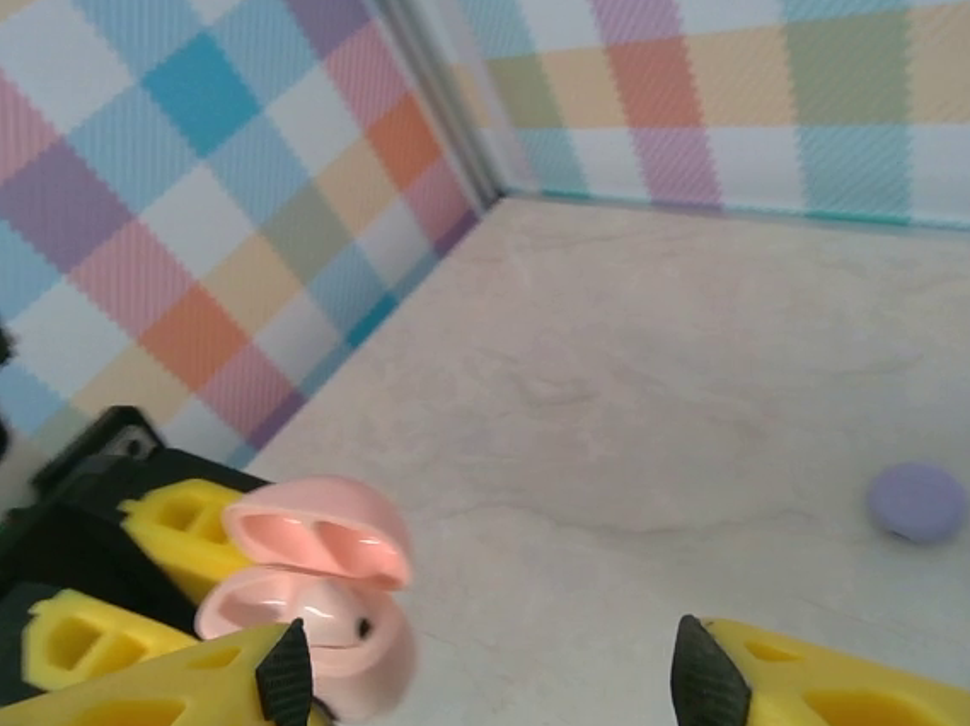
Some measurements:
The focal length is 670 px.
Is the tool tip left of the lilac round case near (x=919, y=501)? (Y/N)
Y
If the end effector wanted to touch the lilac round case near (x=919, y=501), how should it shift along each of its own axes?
right 25.4 cm, down 15.1 cm, forward 25.6 cm
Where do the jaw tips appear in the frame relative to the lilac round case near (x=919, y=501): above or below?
below
